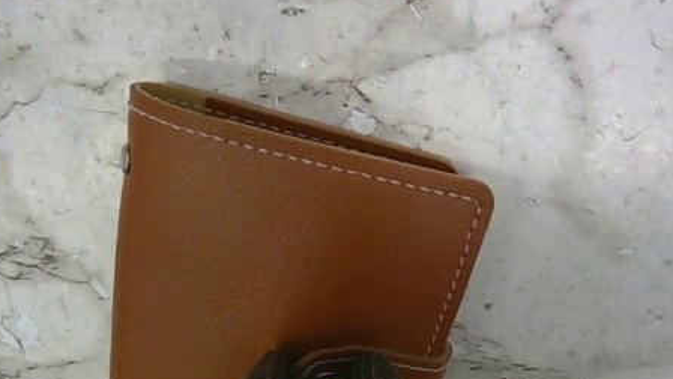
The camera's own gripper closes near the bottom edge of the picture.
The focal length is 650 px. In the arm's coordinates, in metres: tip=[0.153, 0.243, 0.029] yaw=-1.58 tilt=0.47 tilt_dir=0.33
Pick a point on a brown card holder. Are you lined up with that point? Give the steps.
Brown card holder: pixel (304, 229)
Spot straight below the gripper: (325, 365)
Offset right in the image: about -0.004 m
Offset up in the image: about 0.033 m
Image right, in the arm's axes = (cos(yaw), sin(yaw)) = (cos(-1.58), sin(-1.58)) = (-0.009, -1.000)
Image up, in the arm's axes = (-sin(yaw), cos(yaw)) = (1.000, -0.009)
Move = offset right * image right + offset up * image up = -0.004 * (-0.009, -1.000) + 0.033 * (1.000, -0.009) = (0.033, 0.004) m
New position = tip + move = (0.153, 0.243) + (0.033, 0.004) = (0.186, 0.247) m
Distance to move = sqrt(0.033^2 + 0.004^2) = 0.033 m
Lined up (within 0.02 m)? 0.033 >= 0.02, so no
